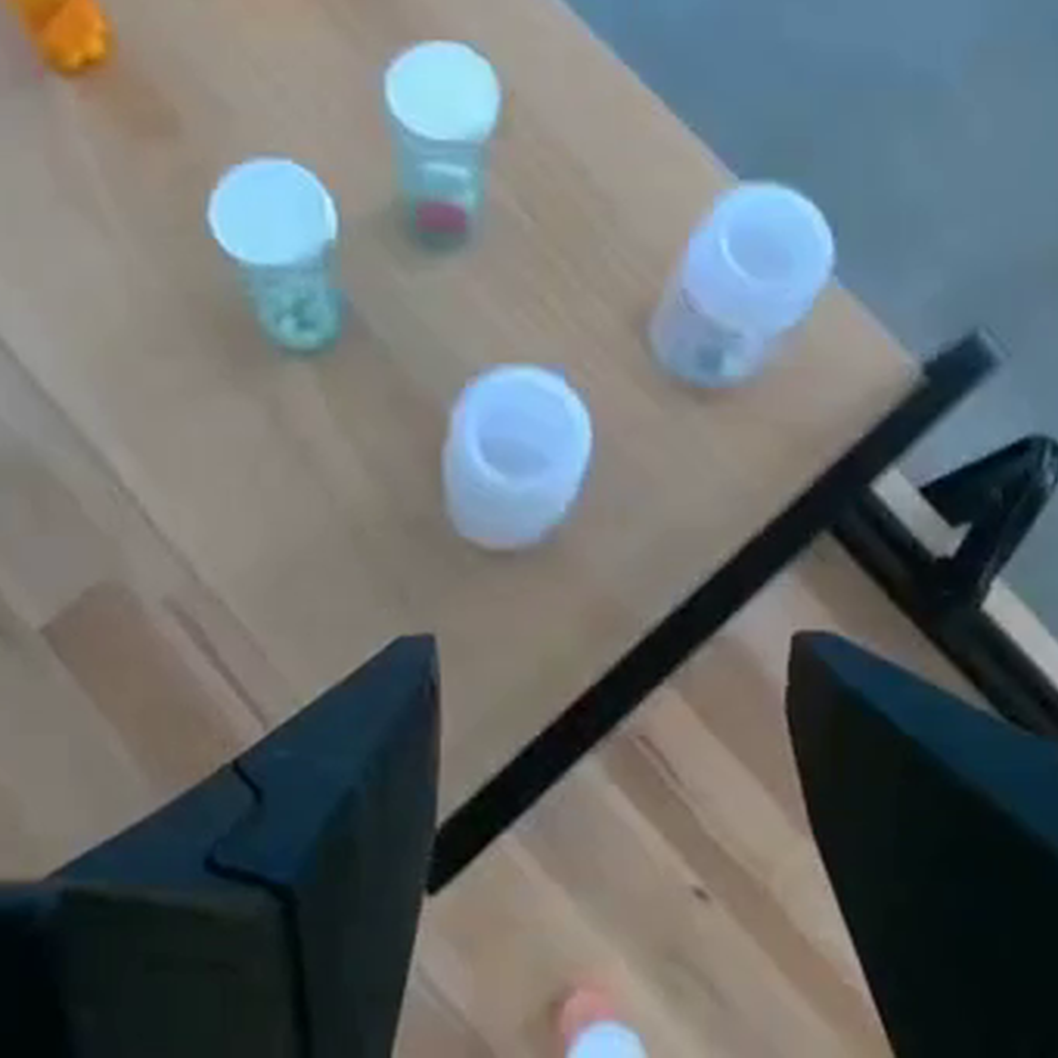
> What's the length of the vector from the bottle located at (51, 17) to the white cap located at (442, 91)?
I'd say 12.4 cm.
> I'm about to grab the white cap located at (442, 91). How wide is it?
Around 2.6 cm across.
